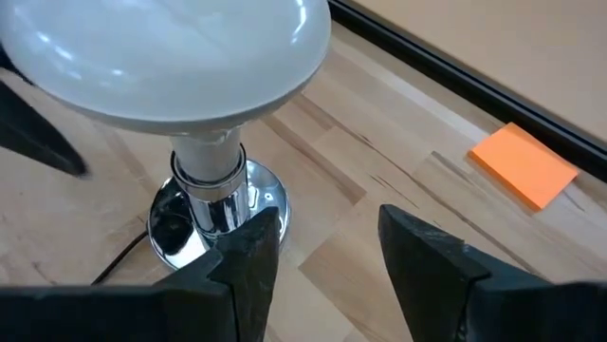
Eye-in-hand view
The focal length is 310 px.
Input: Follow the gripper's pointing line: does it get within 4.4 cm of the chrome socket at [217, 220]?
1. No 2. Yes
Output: 1. No
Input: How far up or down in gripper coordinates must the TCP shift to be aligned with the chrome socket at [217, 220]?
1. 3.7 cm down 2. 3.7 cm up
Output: 1. 3.7 cm down
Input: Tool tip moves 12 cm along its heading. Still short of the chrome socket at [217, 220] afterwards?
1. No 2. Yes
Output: 1. No
